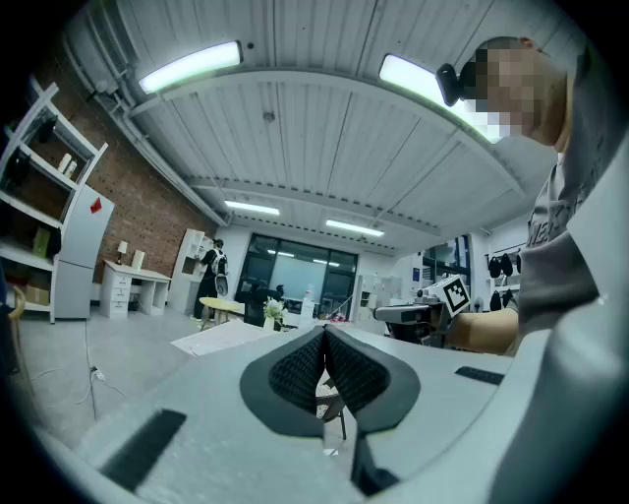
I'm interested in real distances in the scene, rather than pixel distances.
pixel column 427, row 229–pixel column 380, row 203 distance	1.30 m
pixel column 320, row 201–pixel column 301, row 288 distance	2.80 m
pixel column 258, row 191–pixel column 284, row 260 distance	2.48 m
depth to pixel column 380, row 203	2.63 m
